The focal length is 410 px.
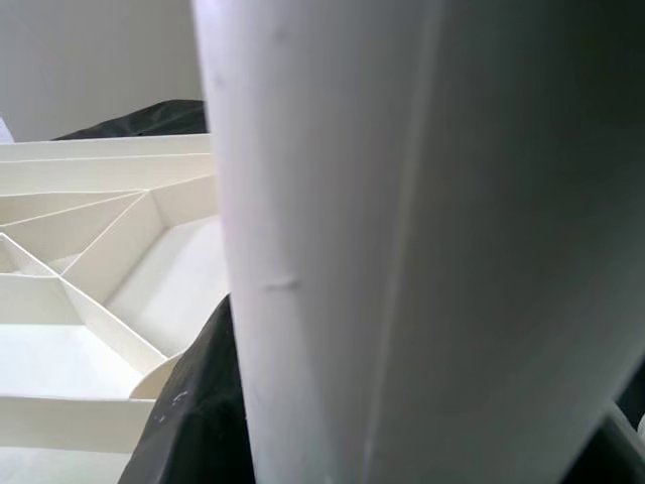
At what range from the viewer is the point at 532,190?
4.4cm

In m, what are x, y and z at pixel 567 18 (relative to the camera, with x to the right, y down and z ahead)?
(0.023, -0.021, 0.038)

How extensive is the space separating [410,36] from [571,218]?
2.7 cm

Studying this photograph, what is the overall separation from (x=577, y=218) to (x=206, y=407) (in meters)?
0.06

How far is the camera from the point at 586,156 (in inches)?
1.69

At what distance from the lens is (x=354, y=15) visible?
38 millimetres

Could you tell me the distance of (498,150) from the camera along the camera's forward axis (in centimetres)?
4.2

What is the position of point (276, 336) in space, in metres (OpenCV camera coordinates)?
(-0.006, 0.013, 0.056)

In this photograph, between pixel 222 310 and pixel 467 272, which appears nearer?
pixel 467 272

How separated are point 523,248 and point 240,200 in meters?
0.04

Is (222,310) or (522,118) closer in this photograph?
(522,118)

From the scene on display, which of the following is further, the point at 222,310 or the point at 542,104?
the point at 222,310

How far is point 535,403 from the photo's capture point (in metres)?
0.06

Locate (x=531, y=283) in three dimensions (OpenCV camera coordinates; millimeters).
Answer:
(25, 5, 48)

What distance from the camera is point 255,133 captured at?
4.7 cm

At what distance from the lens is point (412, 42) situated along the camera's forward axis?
1.54 inches

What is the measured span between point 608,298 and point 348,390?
1.42 inches

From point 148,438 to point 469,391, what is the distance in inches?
1.83

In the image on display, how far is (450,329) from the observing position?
0.164 ft

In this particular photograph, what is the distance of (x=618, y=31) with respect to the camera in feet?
0.13

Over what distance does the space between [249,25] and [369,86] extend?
0.01m
